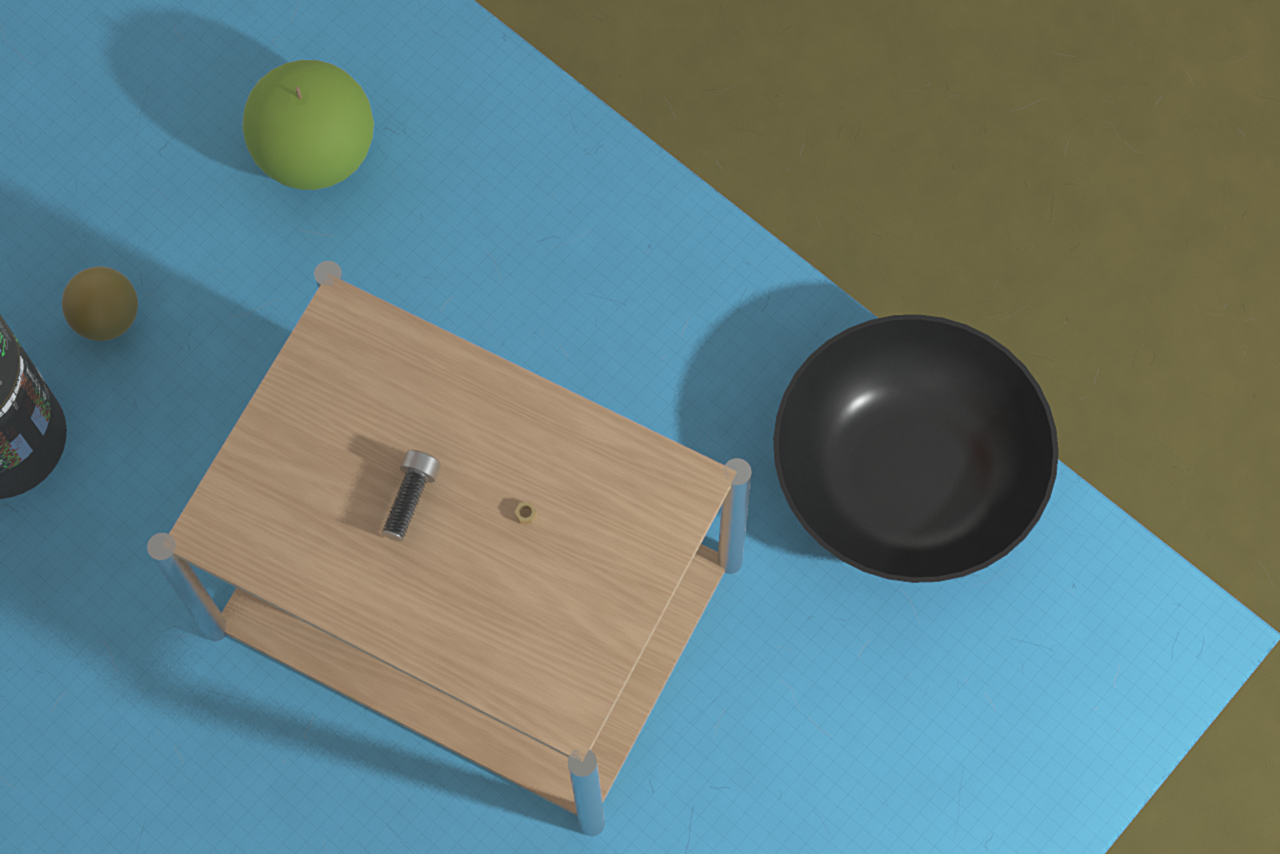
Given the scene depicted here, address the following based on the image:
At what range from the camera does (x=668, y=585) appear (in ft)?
3.980

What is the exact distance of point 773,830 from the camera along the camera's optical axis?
132.8cm

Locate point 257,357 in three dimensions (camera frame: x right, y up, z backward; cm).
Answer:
(-22.1, 4.0, -142.5)

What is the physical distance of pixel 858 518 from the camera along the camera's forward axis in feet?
4.535

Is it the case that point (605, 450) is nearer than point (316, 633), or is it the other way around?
point (605, 450)

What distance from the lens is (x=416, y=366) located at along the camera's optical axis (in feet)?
4.114

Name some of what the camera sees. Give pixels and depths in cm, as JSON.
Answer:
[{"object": "bowl", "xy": [915, 448], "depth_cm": 139.7}, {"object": "ball", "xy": [99, 303], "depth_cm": 139.3}]

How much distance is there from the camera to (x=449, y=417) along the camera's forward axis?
1.244 meters

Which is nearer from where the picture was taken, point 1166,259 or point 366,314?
point 366,314

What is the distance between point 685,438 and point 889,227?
2.711 feet

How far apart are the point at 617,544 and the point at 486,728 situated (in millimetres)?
177

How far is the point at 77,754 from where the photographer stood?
1347 millimetres

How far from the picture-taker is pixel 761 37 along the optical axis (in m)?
2.252

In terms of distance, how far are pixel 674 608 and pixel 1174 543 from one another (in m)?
0.840

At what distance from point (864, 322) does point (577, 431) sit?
0.714 ft

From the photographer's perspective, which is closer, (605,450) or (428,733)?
(605,450)

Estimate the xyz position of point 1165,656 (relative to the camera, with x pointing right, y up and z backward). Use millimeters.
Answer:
(290, -126, -1358)

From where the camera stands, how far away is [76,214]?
145.7 centimetres
